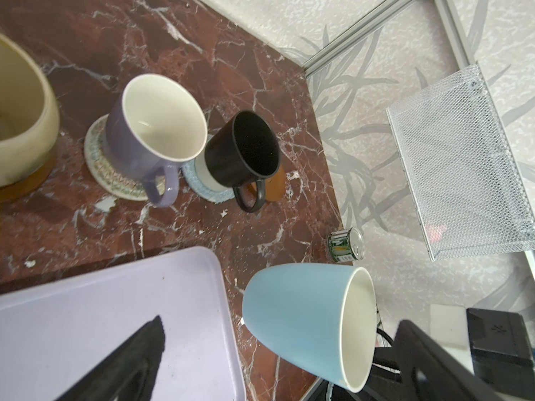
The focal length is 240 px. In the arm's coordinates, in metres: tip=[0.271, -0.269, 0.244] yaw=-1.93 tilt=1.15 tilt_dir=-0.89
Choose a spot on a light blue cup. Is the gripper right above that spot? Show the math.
Light blue cup: pixel (309, 304)
Going straight down, the gripper lands at: (99, 325)
Offset right in the image ~ 0.084 m
Offset up in the image ~ 0.015 m
Image right, in the arm's axes = (cos(yaw), sin(yaw)) = (cos(-1.93), sin(-1.93)) = (-0.352, -0.936)
Image up, in the arm's axes = (-sin(yaw), cos(yaw)) = (0.936, -0.352)
Move = offset right * image right + offset up * image up = 0.084 * (-0.352, -0.936) + 0.015 * (0.936, -0.352) = (-0.016, -0.084) m
New position = tip + move = (0.271, -0.269) + (-0.016, -0.084) = (0.255, -0.353) m
Length of the move = sqrt((-0.016)**2 + (-0.084)**2) = 0.086 m
Lined up (within 0.02 m)? 0.086 >= 0.02, so no
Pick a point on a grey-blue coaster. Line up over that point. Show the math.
Grey-blue coaster: pixel (216, 196)
Going straight down, the gripper lands at: (99, 325)
Offset right in the image ~ 0.111 m
Offset up in the image ~ 0.167 m
Image right, in the arm's axes = (cos(yaw), sin(yaw)) = (cos(-1.93), sin(-1.93)) = (-0.352, -0.936)
Image up, in the arm's axes = (-sin(yaw), cos(yaw)) = (0.936, -0.352)
Move = offset right * image right + offset up * image up = 0.111 * (-0.352, -0.936) + 0.167 * (0.936, -0.352) = (0.117, -0.163) m
New position = tip + move = (0.271, -0.269) + (0.117, -0.163) = (0.388, -0.432) m
Length of the move = sqrt(0.117**2 + (-0.163)**2) = 0.201 m
Already lined up (within 0.02 m)? 0.201 >= 0.02, so no
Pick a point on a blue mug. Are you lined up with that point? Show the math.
Blue mug: pixel (144, 155)
Going straight down, the gripper lands at: (99, 325)
Offset right in the image ~ -0.021 m (measured in the arm's xy plane; from this camera angle, the point appears right of the landing spot)
Offset up in the image ~ 0.138 m
Image right, in the arm's axes = (cos(yaw), sin(yaw)) = (cos(-1.93), sin(-1.93)) = (-0.352, -0.936)
Image up, in the arm's axes = (-sin(yaw), cos(yaw)) = (0.936, -0.352)
Move = offset right * image right + offset up * image up = -0.021 * (-0.352, -0.936) + 0.138 * (0.936, -0.352) = (0.137, -0.029) m
New position = tip + move = (0.271, -0.269) + (0.137, -0.029) = (0.408, -0.298) m
Length of the move = sqrt(0.137**2 + (-0.029)**2) = 0.140 m
Lined up (within 0.02 m)? 0.140 >= 0.02, so no
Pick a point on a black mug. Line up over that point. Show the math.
Black mug: pixel (257, 149)
Going straight down, the gripper lands at: (99, 325)
Offset right in the image ~ 0.128 m
Offset up in the image ~ 0.226 m
Image right, in the arm's axes = (cos(yaw), sin(yaw)) = (cos(-1.93), sin(-1.93)) = (-0.352, -0.936)
Image up, in the arm's axes = (-sin(yaw), cos(yaw)) = (0.936, -0.352)
Move = offset right * image right + offset up * image up = 0.128 * (-0.352, -0.936) + 0.226 * (0.936, -0.352) = (0.166, -0.199) m
New position = tip + move = (0.271, -0.269) + (0.166, -0.199) = (0.437, -0.468) m
Length of the move = sqrt(0.166**2 + (-0.199)**2) = 0.259 m
Already lined up (within 0.02 m)? 0.259 >= 0.02, so no
